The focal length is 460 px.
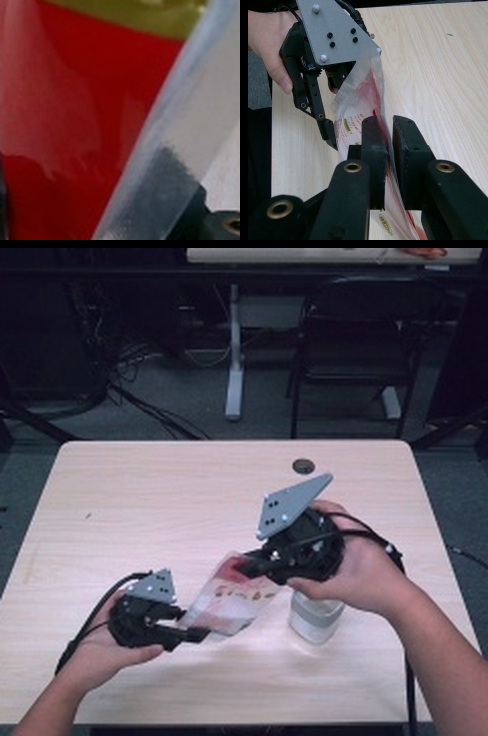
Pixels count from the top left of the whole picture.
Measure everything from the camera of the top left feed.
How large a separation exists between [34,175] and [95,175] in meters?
0.015

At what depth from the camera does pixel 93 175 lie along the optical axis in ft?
0.237

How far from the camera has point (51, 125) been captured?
2.93 inches

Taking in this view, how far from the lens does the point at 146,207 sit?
2.87 inches

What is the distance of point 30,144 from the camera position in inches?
3.13

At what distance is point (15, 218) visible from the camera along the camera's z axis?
0.089 meters

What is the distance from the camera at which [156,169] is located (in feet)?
0.227

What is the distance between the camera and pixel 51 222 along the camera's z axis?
81mm

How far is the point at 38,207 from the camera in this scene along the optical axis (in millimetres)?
83

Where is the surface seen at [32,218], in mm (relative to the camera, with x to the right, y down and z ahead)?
(-17, 19, 85)

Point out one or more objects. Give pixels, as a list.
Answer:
- glossy red clear plastic bag (66,104)

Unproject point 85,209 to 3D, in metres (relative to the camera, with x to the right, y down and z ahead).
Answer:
(-0.006, 0.015, 0.075)

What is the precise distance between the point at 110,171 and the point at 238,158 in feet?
0.563
